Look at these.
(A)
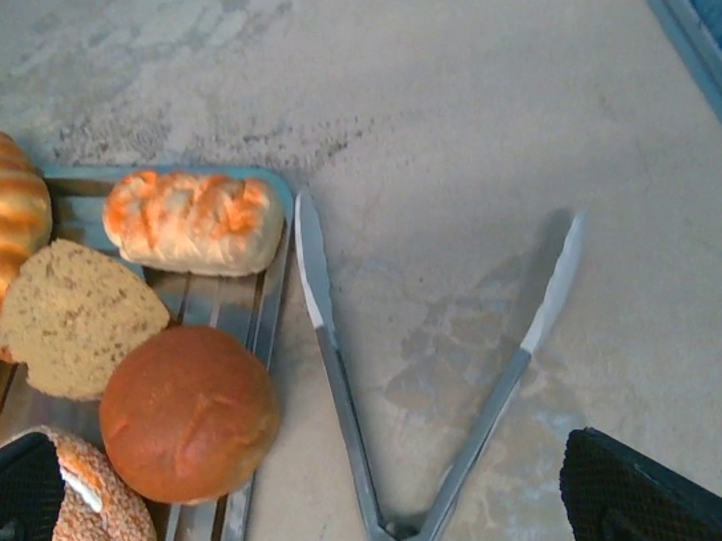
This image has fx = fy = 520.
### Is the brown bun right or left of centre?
left

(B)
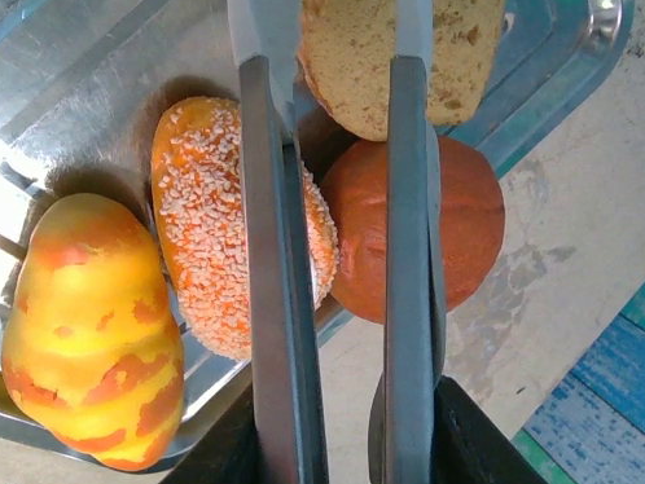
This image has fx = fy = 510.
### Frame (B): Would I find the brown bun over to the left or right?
right

